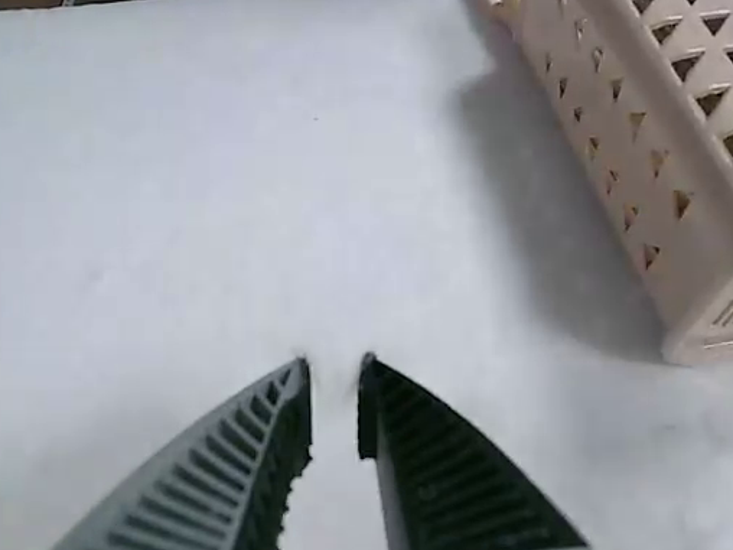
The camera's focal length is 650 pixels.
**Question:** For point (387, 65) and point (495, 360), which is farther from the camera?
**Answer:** Point (387, 65).

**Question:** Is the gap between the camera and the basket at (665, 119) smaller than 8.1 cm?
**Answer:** No.

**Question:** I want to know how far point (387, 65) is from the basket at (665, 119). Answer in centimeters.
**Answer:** 13.9 cm.

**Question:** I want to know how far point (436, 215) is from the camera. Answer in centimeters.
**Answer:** 25.5 cm.

